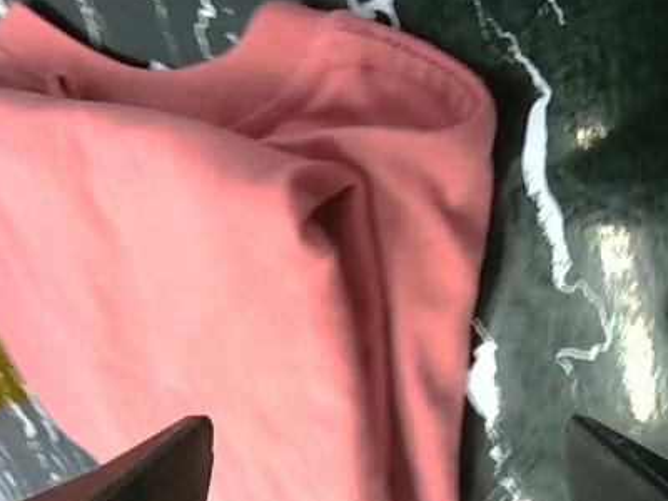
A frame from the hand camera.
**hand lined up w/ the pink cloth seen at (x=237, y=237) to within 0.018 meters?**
No.

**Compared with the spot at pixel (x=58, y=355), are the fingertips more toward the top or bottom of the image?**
Bottom.

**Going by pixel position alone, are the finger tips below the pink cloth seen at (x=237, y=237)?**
Yes.

